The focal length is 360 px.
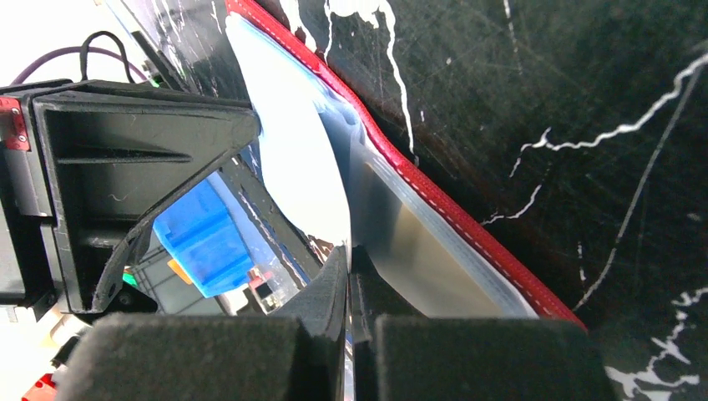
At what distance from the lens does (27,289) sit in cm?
15.5

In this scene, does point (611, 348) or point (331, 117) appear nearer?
point (611, 348)

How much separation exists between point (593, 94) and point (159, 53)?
1.461 ft

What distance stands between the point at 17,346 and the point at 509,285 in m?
0.237

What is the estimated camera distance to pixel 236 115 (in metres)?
0.160

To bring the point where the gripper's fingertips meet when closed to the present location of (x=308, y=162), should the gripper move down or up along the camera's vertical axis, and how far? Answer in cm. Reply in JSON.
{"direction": "up", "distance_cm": 3.7}

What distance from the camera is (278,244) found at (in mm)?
358

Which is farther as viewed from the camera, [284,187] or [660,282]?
[284,187]

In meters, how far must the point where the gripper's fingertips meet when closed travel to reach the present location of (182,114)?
0.092

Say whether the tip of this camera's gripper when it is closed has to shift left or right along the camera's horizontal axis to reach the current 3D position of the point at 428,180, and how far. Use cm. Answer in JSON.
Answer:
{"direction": "right", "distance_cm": 2.2}

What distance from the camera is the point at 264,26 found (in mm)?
129

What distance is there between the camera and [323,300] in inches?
3.40

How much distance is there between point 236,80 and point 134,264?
0.125 metres

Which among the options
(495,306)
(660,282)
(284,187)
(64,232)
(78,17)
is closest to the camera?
(660,282)

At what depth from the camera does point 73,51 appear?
404 millimetres

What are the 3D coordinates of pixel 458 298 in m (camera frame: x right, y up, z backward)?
(0.032, -0.029, -0.111)

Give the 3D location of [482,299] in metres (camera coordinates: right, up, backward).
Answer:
(0.036, -0.027, -0.101)

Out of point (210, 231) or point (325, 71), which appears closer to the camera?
point (325, 71)

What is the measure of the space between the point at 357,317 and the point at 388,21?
2.60 inches

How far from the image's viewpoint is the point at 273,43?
125mm

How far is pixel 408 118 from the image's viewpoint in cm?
9.3

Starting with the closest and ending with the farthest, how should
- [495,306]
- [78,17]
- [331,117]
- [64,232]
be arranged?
[495,306] → [331,117] → [64,232] → [78,17]

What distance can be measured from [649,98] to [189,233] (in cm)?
62.5

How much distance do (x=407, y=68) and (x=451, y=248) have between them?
4.9cm

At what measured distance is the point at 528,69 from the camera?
0.198 feet

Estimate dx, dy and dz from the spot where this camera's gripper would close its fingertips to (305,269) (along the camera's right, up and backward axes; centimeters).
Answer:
(-4.3, -4.1, -18.5)

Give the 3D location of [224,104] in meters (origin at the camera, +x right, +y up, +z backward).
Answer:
(-0.060, 0.046, -0.166)
